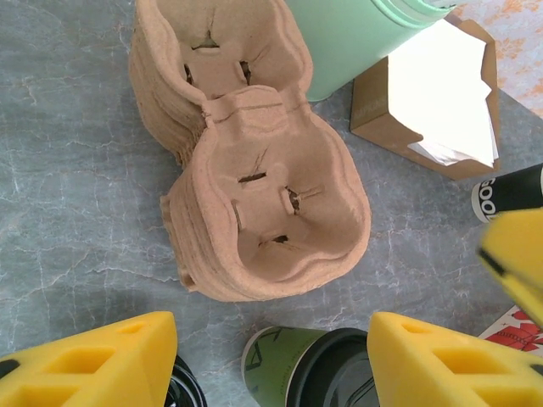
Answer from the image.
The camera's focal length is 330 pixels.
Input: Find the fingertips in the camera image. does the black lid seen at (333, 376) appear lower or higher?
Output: Lower.
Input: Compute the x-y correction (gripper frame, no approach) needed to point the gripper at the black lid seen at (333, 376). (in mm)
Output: 36 to the right, 100 down
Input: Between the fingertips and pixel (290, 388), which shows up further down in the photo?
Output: Pixel (290, 388).
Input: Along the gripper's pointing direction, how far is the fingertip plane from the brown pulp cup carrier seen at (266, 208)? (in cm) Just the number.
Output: 13.6
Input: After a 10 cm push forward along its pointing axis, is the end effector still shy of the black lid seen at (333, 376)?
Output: Nope.
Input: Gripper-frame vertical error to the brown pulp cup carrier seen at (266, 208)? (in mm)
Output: 30 down
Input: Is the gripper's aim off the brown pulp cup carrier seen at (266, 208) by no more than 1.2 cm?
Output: Nope.
